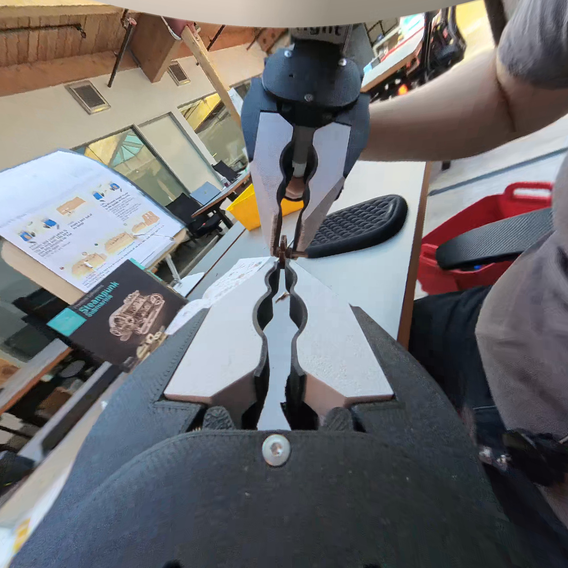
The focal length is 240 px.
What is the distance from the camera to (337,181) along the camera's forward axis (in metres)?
0.16

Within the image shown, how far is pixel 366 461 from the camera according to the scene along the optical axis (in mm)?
48

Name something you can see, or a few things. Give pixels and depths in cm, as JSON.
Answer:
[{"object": "printed instruction sheet", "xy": [82, 214], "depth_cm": 58.5}, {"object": "yellow bin", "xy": [246, 212], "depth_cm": 75.4}, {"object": "red bin", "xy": [441, 280], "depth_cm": 92.8}, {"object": "pale grey tabletop", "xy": [372, 276], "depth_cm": 30.8}, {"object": "dark kit box", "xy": [122, 313], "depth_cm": 51.4}]

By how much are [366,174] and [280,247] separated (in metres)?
0.53

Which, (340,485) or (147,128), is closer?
(340,485)

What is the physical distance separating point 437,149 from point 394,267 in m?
0.14

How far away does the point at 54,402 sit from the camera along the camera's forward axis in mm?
2073

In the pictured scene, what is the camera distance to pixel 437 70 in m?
2.22

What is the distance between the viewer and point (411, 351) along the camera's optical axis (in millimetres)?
370

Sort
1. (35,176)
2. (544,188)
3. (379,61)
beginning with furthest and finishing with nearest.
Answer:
(379,61)
(544,188)
(35,176)

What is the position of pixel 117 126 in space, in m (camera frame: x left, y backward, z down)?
(2.837, -4.048, -2.681)

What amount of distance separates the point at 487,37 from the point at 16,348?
22.147ft

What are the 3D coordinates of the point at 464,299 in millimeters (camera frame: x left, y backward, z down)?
(-285, -376, 24)

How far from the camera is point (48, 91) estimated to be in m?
3.42

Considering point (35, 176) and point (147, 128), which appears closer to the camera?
point (35, 176)

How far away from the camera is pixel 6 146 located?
3.03 m

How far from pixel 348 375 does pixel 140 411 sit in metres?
0.06

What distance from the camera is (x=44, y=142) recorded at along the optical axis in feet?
10.89
